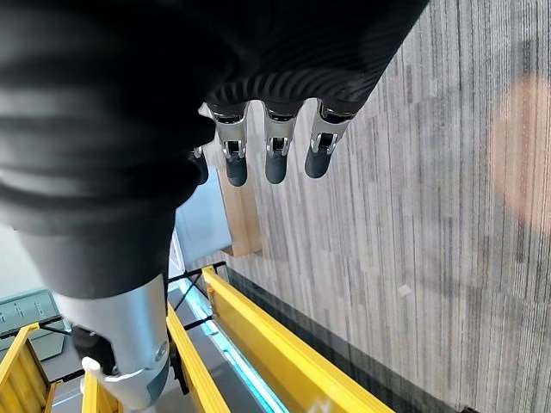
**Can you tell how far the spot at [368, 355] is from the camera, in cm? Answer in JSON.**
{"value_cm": 85.3}

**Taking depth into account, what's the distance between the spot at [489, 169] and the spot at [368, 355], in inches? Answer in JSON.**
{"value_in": 25.2}

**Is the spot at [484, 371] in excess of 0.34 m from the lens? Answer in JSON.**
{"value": true}

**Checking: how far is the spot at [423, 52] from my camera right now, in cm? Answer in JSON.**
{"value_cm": 50.5}

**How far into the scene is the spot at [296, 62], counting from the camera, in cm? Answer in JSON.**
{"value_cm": 6.8}

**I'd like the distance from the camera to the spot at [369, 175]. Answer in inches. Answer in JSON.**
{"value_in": 26.8}

